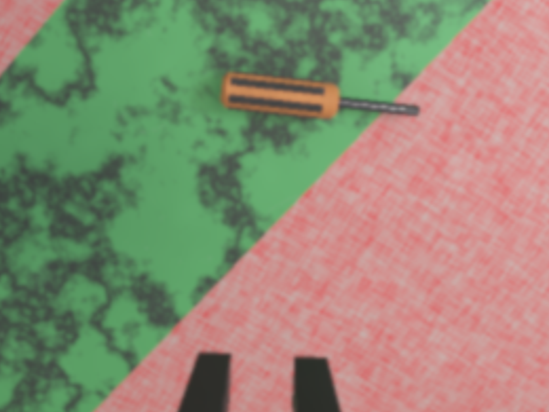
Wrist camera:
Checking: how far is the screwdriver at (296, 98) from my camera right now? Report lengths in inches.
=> about 14.7 inches
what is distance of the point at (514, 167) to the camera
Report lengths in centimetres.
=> about 41.3 centimetres
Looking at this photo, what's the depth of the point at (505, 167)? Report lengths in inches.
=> about 16.3 inches
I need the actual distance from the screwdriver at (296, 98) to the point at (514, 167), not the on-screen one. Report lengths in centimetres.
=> about 16.4 centimetres
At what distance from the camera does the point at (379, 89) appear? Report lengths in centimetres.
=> about 39.5 centimetres
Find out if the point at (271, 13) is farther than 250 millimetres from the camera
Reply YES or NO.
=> YES
